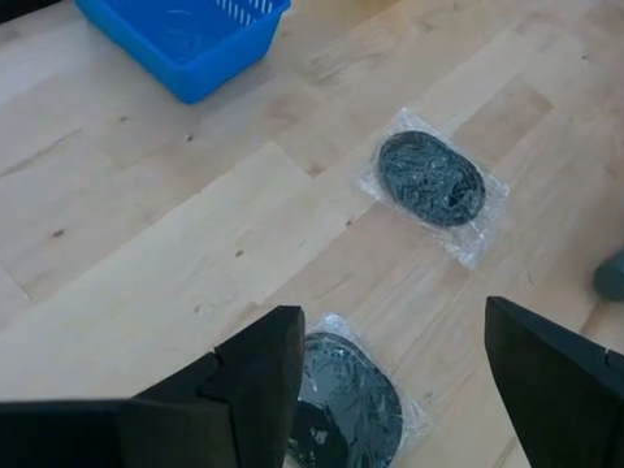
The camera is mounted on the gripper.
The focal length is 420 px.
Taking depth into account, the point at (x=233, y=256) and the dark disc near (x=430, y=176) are 6.8 inches apart.
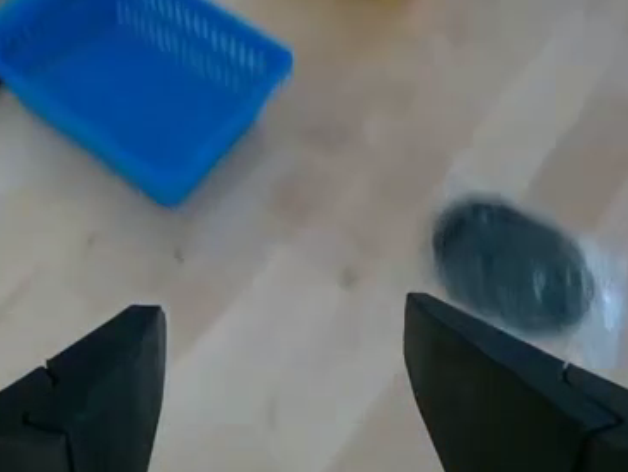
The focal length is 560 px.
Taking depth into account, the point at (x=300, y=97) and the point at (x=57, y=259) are 7.4 inches apart.
